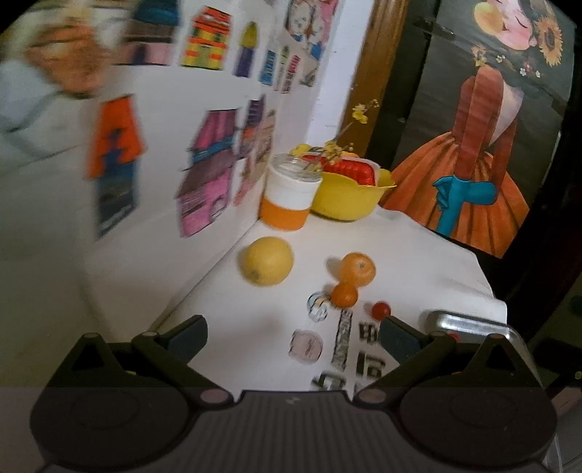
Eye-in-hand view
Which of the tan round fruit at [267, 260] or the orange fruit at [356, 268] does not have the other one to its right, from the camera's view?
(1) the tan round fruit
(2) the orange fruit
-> 2
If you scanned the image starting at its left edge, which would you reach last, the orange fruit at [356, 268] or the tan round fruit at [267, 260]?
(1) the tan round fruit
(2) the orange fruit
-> 2
